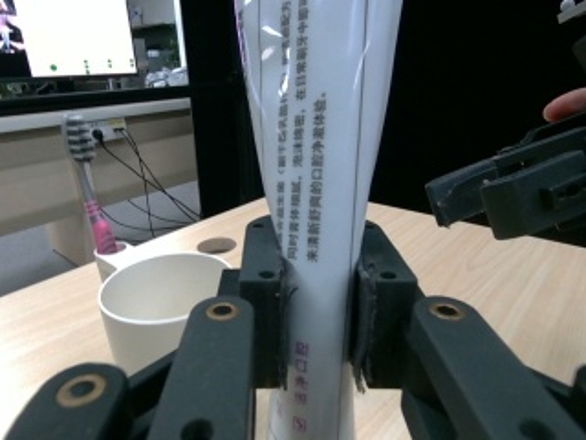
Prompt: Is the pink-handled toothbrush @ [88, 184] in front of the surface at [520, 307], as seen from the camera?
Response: Yep

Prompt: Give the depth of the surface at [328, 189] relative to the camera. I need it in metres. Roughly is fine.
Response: 0.07 metres

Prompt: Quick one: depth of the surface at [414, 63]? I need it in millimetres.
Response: 919 millimetres

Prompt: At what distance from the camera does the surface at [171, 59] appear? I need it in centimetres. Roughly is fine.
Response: 333 centimetres

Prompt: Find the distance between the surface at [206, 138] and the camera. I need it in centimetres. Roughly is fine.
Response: 121 centimetres

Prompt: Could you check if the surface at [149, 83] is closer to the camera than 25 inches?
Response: Nope

